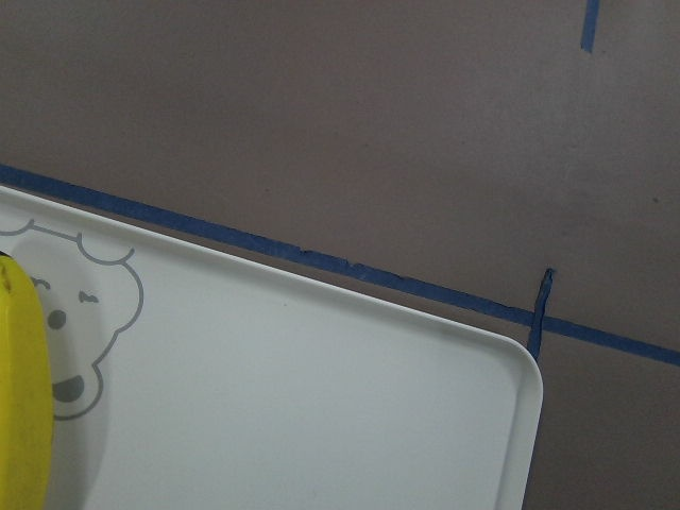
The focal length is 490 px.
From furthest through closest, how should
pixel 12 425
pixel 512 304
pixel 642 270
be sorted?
pixel 642 270
pixel 512 304
pixel 12 425

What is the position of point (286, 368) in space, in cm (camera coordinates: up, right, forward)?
(-6.5, -3.2, 29.2)

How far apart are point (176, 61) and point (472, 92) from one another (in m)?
0.195

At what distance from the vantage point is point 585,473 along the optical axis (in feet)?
1.071

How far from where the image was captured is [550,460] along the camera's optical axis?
0.322m

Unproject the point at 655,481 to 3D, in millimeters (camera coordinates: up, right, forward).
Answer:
(-154, 216, 337)

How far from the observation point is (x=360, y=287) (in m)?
0.309

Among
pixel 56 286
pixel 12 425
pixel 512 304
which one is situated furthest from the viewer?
pixel 512 304

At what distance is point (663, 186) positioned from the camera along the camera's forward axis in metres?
0.366

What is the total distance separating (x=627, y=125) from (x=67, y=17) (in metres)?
0.384

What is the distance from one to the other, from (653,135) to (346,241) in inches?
9.93

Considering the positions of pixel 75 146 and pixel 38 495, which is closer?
pixel 38 495

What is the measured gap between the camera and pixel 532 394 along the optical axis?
31.7 cm

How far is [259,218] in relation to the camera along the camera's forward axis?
0.301 m

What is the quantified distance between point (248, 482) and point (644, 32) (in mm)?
428

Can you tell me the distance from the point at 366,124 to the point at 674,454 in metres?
0.312

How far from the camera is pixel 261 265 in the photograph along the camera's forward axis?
297 mm

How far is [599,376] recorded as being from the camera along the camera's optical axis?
337 mm

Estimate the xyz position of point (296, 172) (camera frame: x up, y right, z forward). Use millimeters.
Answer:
(53, -27, 309)

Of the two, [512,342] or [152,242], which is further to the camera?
[512,342]

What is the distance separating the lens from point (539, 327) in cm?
33.1

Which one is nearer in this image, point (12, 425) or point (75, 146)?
point (12, 425)

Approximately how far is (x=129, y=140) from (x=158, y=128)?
0.019 metres
